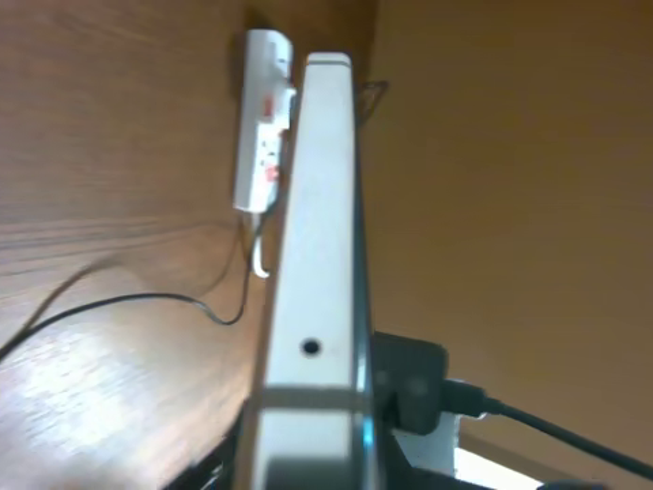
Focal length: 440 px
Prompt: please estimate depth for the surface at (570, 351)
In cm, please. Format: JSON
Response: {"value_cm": 74.6}

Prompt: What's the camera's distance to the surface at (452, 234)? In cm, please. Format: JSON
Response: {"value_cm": 82.0}

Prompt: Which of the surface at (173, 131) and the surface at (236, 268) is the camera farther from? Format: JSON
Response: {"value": "surface at (236, 268)"}

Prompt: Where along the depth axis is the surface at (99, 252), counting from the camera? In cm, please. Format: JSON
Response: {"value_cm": 37.0}

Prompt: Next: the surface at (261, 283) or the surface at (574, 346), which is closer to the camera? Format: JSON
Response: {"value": "surface at (261, 283)"}

